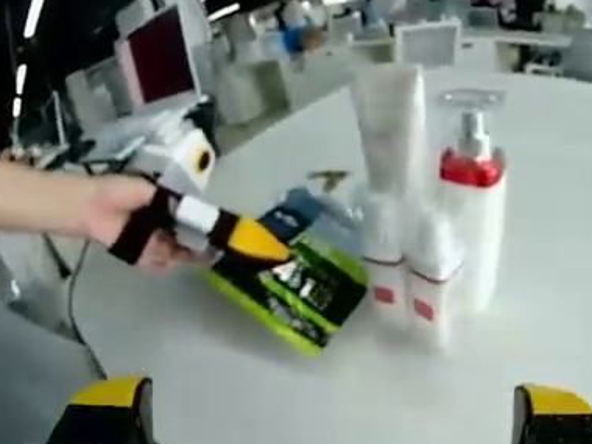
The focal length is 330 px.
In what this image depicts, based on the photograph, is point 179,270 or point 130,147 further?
point 130,147

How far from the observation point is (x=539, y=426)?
5.9 centimetres

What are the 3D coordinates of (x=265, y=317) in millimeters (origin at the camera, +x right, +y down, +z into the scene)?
(-24, 73, 246)

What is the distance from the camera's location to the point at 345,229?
295 millimetres

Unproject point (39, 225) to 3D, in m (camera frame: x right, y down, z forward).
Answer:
(-0.246, 0.000, 0.246)

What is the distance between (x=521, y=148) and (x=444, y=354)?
372 millimetres

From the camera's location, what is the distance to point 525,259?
0.810 feet

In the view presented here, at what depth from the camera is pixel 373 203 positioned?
0.182 m

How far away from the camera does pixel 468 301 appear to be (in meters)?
0.214

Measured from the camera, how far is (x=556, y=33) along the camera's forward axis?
1.998 meters

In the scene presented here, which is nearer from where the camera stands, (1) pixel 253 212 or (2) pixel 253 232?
(2) pixel 253 232

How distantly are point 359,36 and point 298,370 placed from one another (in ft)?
9.797

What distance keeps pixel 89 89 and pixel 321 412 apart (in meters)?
5.034

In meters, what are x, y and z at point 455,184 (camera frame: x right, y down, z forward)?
(0.090, -0.022, 0.171)

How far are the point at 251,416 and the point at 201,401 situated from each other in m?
0.048

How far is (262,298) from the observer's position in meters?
0.253

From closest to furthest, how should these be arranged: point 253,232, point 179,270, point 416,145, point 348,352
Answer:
point 416,145, point 348,352, point 253,232, point 179,270

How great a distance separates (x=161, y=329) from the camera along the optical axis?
1.029 ft

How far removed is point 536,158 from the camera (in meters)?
0.376

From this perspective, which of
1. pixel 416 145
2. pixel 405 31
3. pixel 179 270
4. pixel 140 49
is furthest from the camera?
pixel 405 31

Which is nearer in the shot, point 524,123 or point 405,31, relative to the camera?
point 524,123

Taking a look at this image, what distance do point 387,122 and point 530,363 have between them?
0.191m

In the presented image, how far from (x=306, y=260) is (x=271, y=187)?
0.840 ft
